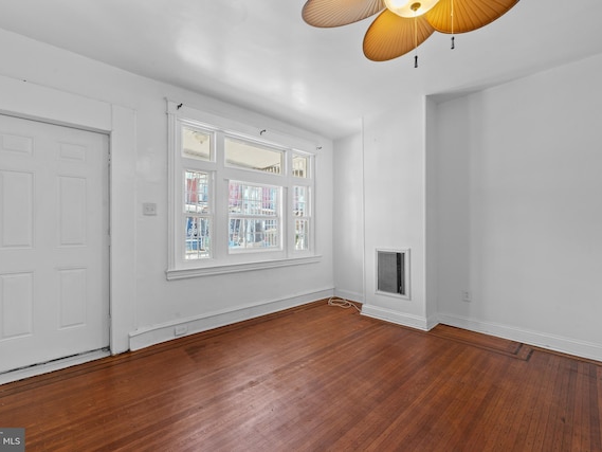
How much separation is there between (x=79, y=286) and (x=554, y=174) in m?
4.69

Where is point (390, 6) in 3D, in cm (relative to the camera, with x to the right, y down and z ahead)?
(39, -97, 133)

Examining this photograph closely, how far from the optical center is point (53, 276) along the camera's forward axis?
98.6 inches

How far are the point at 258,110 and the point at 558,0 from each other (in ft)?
9.54

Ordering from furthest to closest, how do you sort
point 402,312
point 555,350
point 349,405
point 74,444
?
point 402,312, point 555,350, point 349,405, point 74,444

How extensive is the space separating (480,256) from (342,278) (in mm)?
2145

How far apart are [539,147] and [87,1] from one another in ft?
13.6

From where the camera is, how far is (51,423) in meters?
1.80

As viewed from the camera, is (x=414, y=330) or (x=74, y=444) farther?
(x=414, y=330)

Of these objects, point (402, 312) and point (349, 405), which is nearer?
point (349, 405)

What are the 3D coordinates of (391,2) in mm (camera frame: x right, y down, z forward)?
(393, -971, 1315)

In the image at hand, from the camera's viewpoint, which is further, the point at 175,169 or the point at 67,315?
the point at 175,169

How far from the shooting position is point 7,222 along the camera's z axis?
7.55ft

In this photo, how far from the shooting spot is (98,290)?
9.03ft

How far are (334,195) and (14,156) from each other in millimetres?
4088

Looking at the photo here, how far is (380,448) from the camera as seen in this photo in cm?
169

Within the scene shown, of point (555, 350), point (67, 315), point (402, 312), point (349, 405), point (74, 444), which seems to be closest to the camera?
point (74, 444)

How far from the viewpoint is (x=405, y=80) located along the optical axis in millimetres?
3214

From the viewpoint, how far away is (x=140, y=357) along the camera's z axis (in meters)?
2.74

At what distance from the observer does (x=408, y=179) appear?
12.4ft

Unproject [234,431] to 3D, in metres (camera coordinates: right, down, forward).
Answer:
(-0.40, 1.24, 1.78)

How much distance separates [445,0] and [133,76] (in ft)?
9.21

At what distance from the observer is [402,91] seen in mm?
3472
